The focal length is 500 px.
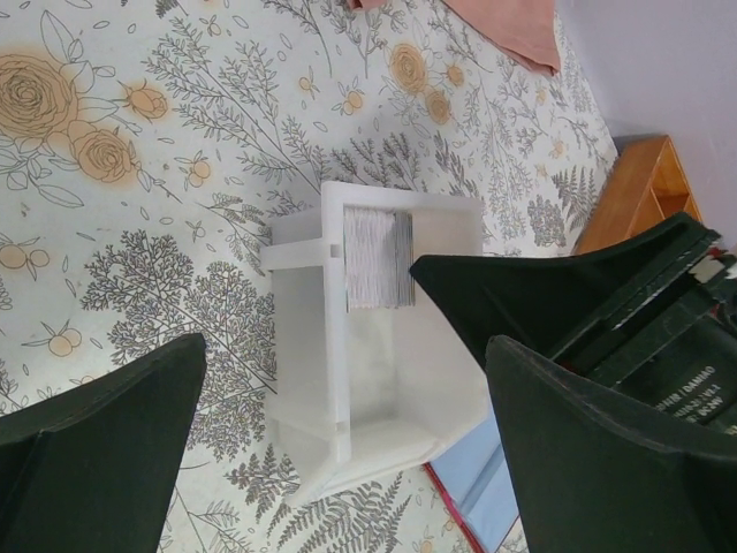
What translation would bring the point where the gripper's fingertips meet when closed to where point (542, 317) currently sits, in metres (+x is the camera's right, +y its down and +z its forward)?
(0.083, -0.002, 0.070)

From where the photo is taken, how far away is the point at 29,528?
0.221 feet

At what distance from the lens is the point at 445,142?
0.416m

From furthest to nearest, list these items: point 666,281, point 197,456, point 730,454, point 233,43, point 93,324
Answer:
point 233,43 → point 197,456 → point 93,324 → point 666,281 → point 730,454

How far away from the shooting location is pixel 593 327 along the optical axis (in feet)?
0.657

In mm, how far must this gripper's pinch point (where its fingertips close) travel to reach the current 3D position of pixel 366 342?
211

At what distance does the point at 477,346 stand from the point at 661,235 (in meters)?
0.087

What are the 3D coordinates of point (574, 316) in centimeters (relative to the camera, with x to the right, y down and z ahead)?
(8.7, 1.7, 21.3)

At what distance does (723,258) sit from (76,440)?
21.9 cm

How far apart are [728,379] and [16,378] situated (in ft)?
1.010

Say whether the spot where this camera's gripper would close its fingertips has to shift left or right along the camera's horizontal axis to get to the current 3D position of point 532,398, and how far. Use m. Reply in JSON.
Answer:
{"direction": "right", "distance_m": 0.044}

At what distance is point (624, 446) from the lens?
0.076m

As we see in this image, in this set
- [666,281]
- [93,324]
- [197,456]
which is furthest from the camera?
[197,456]

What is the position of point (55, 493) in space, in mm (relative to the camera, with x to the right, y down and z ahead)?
(-48, 33, 73)

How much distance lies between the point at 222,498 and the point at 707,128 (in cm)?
62.3

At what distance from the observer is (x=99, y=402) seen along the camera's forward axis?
0.293 ft

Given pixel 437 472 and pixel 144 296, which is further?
pixel 437 472

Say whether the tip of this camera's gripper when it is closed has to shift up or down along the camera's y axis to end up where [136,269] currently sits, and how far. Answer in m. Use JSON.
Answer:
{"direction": "up", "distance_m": 0.024}

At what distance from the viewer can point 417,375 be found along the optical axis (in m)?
0.352

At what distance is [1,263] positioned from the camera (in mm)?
223

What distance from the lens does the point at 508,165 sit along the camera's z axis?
47.1cm

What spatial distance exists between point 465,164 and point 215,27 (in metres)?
0.230

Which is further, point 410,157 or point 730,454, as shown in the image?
point 410,157

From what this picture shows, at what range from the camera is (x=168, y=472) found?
118mm

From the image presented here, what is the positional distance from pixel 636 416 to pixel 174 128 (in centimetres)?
26.7

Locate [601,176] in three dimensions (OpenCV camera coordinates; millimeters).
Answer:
(273, -117, 588)

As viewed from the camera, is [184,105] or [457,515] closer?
[184,105]
